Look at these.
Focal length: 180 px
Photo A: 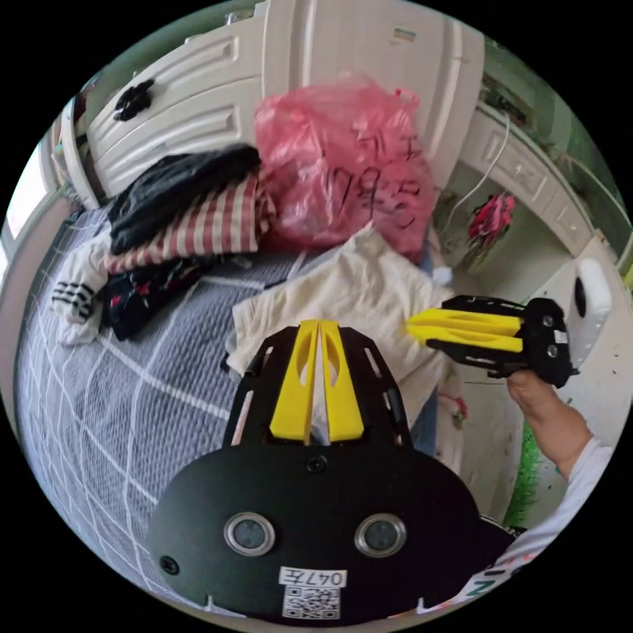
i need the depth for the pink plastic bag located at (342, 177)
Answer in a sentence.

The pink plastic bag located at (342, 177) is at a depth of 23.4 centimeters.

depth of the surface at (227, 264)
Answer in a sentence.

The estimated depth of the surface at (227, 264) from the camera is 28.1 centimeters.

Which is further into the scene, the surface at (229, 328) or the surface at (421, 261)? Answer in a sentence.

Of the surface at (229, 328) and the surface at (421, 261), the one with the larger depth is the surface at (421, 261).

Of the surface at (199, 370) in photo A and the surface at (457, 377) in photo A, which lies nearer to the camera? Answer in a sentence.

The surface at (199, 370) in photo A and the surface at (457, 377) in photo A differ in depth, and the closer of them is the surface at (199, 370) in photo A.

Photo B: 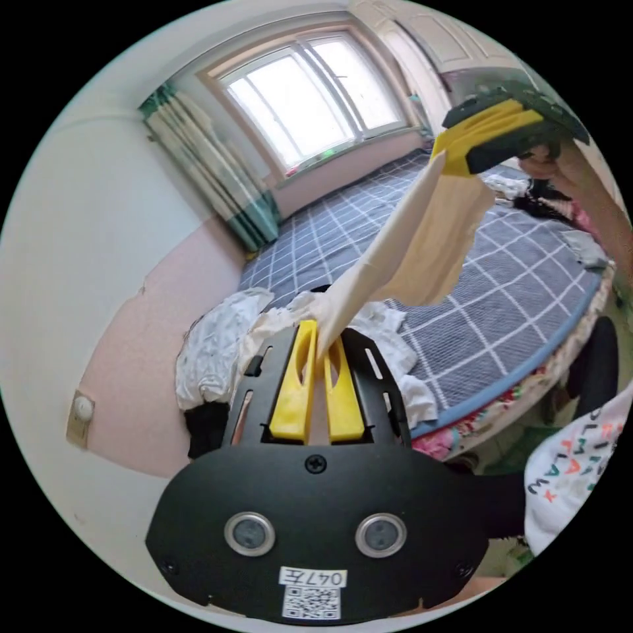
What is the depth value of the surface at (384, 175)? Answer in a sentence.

The distance between the lens and the surface at (384, 175) is 145.8 centimeters.

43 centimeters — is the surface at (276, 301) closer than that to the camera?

No

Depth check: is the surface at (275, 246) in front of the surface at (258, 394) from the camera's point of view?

No

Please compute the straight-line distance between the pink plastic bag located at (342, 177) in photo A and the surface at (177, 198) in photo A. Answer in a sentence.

The distance of the pink plastic bag located at (342, 177) in photo A from the surface at (177, 198) in photo A is about 25.0 centimeters.

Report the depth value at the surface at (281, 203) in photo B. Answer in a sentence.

The picture puts the surface at (281, 203) in photo B at a depth of 165.0 centimeters.

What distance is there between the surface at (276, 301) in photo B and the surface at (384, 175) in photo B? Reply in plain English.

Straight-line distance, the surface at (276, 301) in photo B to the surface at (384, 175) in photo B: 170.3 centimeters.

